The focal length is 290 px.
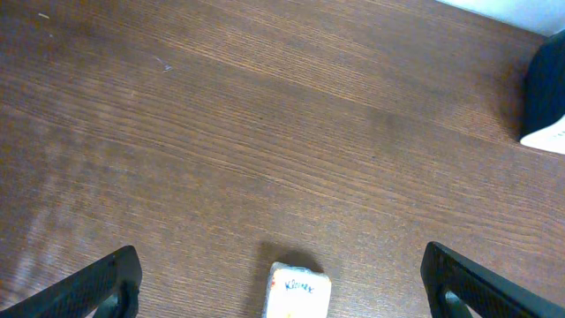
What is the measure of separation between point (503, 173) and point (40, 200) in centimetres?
45.9

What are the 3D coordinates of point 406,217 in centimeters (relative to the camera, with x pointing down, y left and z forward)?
(5.9, -12.4, 28.8)

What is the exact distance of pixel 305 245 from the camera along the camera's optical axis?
0.896 feet

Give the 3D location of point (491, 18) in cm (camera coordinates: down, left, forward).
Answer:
(-16.7, -24.5, 33.4)

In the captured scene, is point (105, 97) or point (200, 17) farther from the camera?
point (200, 17)

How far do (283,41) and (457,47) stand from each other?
19.9 centimetres

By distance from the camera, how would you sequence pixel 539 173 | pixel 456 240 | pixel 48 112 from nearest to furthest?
pixel 48 112 → pixel 456 240 → pixel 539 173

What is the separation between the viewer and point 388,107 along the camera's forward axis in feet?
0.993

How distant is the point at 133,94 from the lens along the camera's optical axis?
27.5cm

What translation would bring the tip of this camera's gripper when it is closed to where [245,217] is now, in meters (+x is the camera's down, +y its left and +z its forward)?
(0.021, 0.034, 0.175)

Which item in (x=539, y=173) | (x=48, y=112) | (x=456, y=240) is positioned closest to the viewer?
(x=48, y=112)

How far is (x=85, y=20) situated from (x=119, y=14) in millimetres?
33

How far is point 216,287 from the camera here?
259 mm

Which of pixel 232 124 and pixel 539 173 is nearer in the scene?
pixel 232 124

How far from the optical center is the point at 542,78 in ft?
0.962

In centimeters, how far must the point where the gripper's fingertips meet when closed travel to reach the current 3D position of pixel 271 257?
18.2

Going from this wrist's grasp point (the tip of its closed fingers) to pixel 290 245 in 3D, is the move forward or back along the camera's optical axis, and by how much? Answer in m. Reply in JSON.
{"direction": "forward", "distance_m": 0.176}

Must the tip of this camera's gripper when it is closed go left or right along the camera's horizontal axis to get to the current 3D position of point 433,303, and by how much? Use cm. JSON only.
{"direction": "right", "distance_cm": 4.8}

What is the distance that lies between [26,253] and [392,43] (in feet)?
1.336

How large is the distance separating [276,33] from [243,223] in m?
0.198

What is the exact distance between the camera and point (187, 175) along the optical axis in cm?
27.0

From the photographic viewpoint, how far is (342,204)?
28.3 centimetres

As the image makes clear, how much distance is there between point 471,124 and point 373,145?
4.59 inches

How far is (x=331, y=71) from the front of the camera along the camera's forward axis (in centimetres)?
30.1

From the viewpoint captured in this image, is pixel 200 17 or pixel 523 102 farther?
pixel 523 102

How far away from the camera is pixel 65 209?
253 mm

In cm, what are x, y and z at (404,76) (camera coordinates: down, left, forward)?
(-9.0, -13.2, 31.0)
